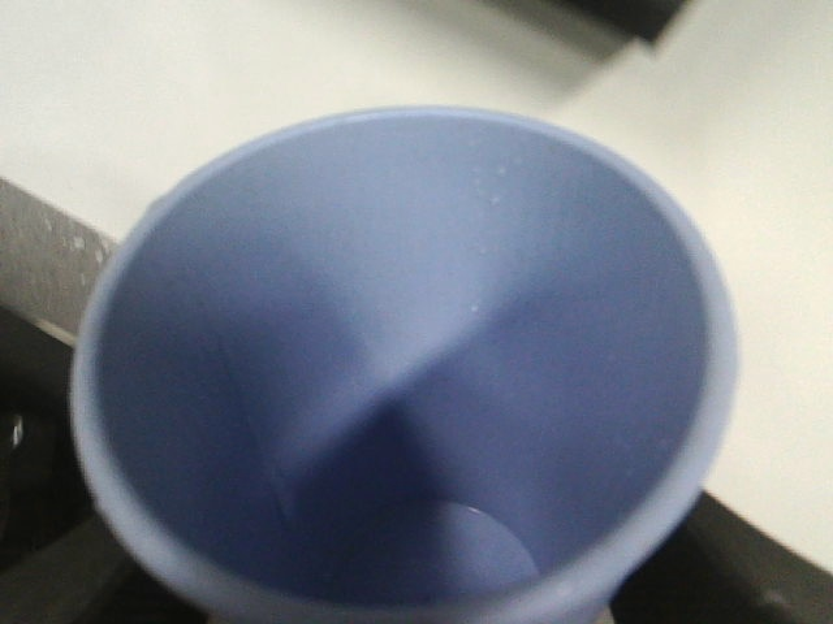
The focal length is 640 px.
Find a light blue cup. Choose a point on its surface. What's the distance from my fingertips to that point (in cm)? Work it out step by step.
Where the fingertips would meet: at (425, 471), depth ≈ 11.7 cm
Light blue cup: at (404, 376), depth ≈ 14.4 cm
Ahead = object depth - fingertip depth = 14.4 - 11.7 = 2.7 cm
Right of the fingertips ≈ -0.5 cm
Down from the fingertips ≈ -1.4 cm
Straight-line distance = √(ahead² + right² + down²) = √(2.7² + (-0.5)² + (-1.4)²) = 3.1 cm
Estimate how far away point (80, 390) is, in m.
0.074
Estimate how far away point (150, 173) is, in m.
0.441
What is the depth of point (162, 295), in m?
0.092
